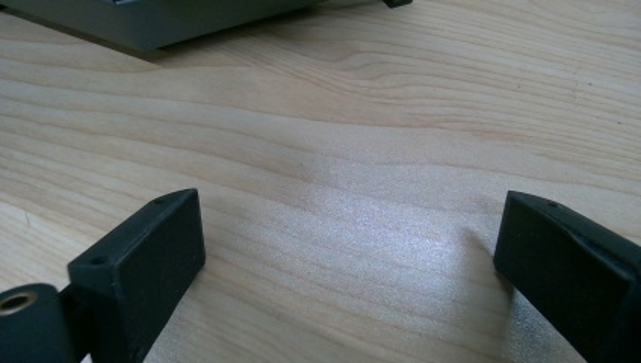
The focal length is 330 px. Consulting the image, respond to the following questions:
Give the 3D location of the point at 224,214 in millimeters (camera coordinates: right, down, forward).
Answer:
(-21, 7, 73)

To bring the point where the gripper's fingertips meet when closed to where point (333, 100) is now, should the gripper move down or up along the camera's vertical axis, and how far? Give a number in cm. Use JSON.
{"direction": "up", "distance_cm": 2.8}

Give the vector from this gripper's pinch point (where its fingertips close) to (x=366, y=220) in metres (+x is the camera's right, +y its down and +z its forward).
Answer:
(0.002, 0.002, -0.039)

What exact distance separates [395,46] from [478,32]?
0.094ft

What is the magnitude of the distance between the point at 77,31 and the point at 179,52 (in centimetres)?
3.5

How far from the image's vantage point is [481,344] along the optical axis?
2.42 inches

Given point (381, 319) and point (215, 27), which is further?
point (215, 27)

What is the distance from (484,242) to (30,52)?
135mm

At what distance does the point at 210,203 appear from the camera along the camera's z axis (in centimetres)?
7.5

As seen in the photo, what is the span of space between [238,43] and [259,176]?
48 mm

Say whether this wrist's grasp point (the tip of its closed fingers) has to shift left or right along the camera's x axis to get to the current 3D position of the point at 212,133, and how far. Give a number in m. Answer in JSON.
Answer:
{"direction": "left", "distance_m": 0.036}

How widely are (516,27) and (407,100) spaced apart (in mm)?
51

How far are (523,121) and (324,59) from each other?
57 mm

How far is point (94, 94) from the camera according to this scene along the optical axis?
0.090m

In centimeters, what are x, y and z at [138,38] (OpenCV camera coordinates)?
(-4.7, -3.7, 8.5)

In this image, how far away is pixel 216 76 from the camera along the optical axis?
0.093 m

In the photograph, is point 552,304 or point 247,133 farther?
point 247,133

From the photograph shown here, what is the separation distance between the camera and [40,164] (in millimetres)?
79

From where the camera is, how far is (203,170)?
0.079m

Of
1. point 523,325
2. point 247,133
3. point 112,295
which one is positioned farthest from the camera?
point 247,133

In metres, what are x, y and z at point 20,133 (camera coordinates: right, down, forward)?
(-0.076, -0.012, 0.083)

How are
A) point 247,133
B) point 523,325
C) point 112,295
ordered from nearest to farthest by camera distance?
point 112,295, point 523,325, point 247,133

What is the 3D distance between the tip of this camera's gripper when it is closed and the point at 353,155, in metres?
0.034

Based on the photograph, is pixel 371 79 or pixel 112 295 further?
pixel 371 79

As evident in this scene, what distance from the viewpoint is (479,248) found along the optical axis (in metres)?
0.070

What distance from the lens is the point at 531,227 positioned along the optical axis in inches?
2.09

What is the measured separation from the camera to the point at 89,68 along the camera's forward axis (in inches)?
3.71
